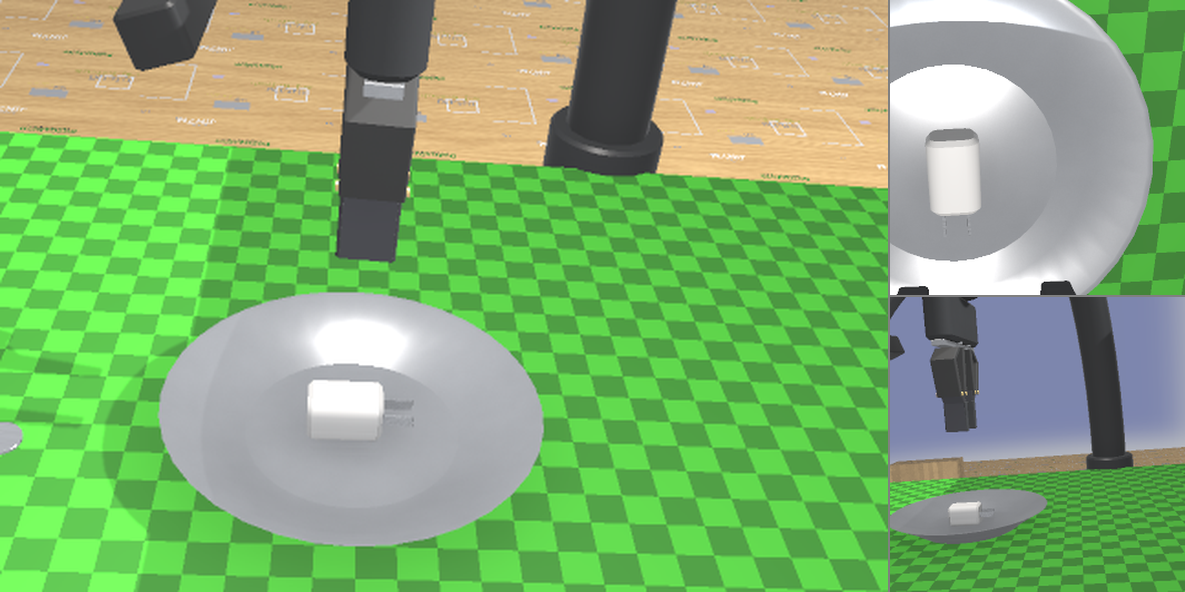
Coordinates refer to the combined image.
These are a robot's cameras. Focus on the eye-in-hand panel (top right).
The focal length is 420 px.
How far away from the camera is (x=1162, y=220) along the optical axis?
0.257 metres

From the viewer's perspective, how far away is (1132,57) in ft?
0.733

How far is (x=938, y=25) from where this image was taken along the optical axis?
186 millimetres

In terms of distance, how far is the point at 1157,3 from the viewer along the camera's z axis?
8.58 inches

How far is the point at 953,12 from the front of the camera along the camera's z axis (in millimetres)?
184

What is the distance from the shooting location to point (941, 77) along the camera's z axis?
0.202 m

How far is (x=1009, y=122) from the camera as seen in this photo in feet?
0.708

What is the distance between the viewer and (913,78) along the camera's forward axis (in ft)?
0.653

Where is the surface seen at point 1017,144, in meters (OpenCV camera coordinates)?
(-0.011, -0.002, 0.220)
